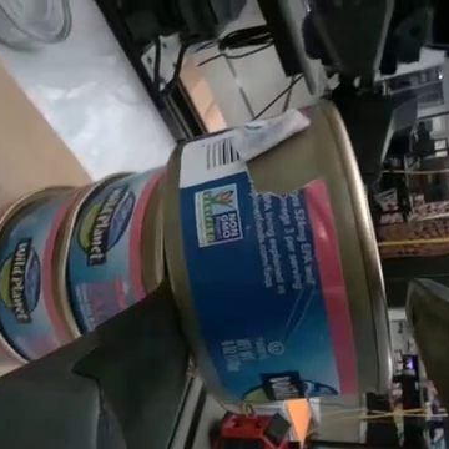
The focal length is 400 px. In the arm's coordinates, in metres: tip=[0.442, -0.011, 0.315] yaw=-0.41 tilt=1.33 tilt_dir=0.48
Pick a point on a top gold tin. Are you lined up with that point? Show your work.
Top gold tin: at (277, 263)
Where the gripper would land, going straight down: (17, 327)
Offset right in the picture ≈ -0.023 m, after correcting for the viewing angle (in raw pixels, the point is right of the landing spot)
Offset up in the picture ≈ 0.000 m
Picture right, in the arm's axes = (cos(yaw), sin(yaw)) = (cos(-0.41), sin(-0.41)) = (0.917, -0.399)
Picture up, in the arm's axes = (-sin(yaw), cos(yaw)) = (0.399, 0.917)
Move = offset right * picture right + offset up * picture up = -0.023 * (0.917, -0.399) + 0.000 * (0.399, 0.917) = (-0.021, 0.009) m
New position = tip + move = (0.442, -0.011) + (-0.021, 0.009) = (0.421, -0.002) m
Length of the move = sqrt((-0.021)^2 + 0.009^2) = 0.023 m
Lined up (within 0.02 m)? 0.023 >= 0.02, so no
